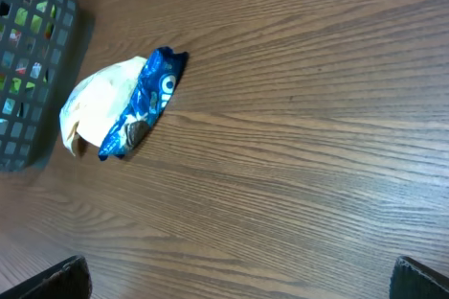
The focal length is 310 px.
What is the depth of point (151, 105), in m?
0.43
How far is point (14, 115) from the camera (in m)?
0.54
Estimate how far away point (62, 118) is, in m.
0.53
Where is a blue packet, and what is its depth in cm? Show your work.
Position in the image: (163, 68)
Edges: (117, 156), (173, 53)
Apparent size = sqrt((173 - 117)**2 + (156 - 53)**2) = 117 px
Physical size ~ 16.7 cm
Distance = focal length * physical size / apparent size = 310 * 16.7 / 117 = 44.2 cm
